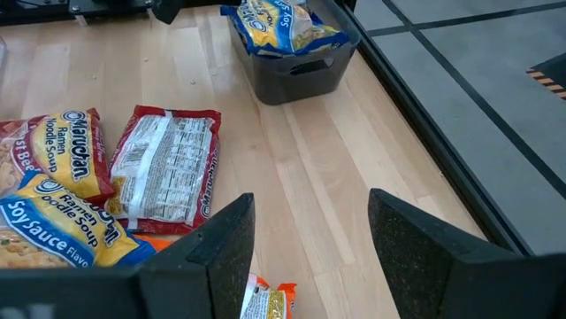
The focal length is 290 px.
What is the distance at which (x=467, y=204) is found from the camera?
1.051ft

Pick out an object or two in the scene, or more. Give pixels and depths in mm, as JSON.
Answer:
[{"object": "red packet", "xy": [169, 164], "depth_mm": 296}, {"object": "small dark bin", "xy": [296, 69], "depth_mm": 342}]

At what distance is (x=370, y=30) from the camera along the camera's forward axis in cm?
191.5

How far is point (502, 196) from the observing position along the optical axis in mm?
1298

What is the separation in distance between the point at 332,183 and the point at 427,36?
2.03 m

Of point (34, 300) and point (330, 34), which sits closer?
point (34, 300)

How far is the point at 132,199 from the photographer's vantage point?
10.89 inches

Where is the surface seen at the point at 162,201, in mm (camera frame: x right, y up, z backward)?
(-117, -43, -278)

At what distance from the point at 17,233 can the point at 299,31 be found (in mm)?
314

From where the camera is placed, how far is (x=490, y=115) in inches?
61.51

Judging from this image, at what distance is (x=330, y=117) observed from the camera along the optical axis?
1.258ft

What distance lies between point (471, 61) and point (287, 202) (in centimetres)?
202.1

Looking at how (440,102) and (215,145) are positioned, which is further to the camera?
(440,102)

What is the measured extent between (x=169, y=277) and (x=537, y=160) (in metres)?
1.88

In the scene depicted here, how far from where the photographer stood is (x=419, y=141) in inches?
14.53

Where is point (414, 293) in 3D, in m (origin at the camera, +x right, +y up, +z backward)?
(0.035, -0.036, -0.076)

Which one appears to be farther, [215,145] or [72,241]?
[215,145]

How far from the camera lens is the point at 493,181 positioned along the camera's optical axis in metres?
1.34
